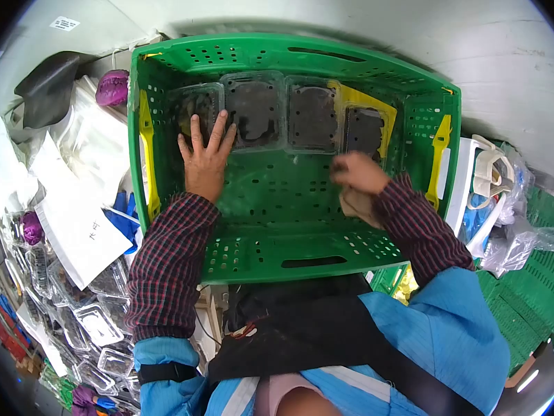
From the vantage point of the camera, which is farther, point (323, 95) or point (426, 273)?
point (323, 95)

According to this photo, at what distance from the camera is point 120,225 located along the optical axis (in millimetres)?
385

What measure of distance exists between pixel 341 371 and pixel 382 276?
1.327m

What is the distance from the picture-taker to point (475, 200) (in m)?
0.472

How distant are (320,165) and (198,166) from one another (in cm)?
29.1

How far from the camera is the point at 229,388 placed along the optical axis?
136 millimetres

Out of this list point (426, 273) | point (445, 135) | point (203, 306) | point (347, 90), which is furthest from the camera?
point (203, 306)

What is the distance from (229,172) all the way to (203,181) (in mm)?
141

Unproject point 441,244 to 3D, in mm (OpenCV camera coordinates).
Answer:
(264, 56, 265)

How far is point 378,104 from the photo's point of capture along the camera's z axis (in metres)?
0.451

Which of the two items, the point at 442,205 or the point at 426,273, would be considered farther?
the point at 442,205

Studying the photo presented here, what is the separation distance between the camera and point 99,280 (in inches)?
16.15

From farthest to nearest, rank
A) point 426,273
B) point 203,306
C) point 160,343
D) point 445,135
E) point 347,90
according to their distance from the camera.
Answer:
point 203,306
point 347,90
point 445,135
point 426,273
point 160,343

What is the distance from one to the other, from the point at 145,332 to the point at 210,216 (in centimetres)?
20.7

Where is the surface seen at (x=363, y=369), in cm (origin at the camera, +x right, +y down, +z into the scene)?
(7.5, 14.2, 13.6)

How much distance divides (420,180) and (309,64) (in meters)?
0.374

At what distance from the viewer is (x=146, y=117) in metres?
0.274

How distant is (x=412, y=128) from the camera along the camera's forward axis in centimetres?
44.8

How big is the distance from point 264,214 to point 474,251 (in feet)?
2.378

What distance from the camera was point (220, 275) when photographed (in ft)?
1.190

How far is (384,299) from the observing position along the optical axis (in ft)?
0.732

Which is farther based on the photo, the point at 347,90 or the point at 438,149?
the point at 347,90

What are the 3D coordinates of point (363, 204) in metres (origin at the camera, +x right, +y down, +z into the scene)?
(0.167, -0.008, 0.392)
